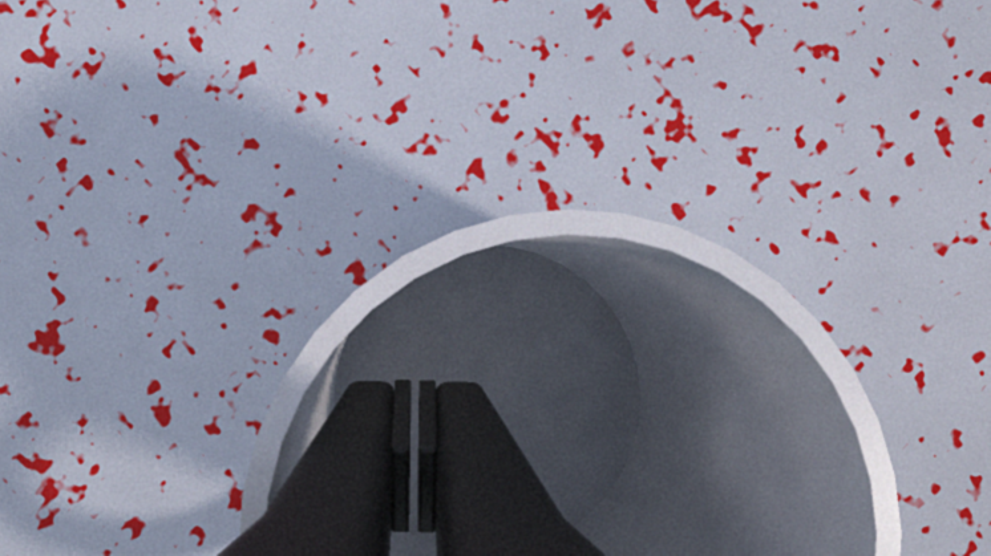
- Fingertips: closer than 67 mm to the mug?
[1] No [2] Yes
- [1]
- Where does the surface at [35, 336] sit, left or right, with respect to the gripper?
[1] right [2] left
- [2]
- The surface at [896, 106] is the target. How far do I shift sideways and vertically to align?
[1] 119 mm to the right, 17 mm up [2] 119 mm to the left, 17 mm up
- [1]
- sideways move needed to align with the surface at [987, 380]?
[1] 141 mm to the right [2] 141 mm to the left
- [1]
- If the gripper moves 120 mm in the direction it points, is it still short of the surface at [35, 336], or not?
[1] Yes [2] No
- [2]
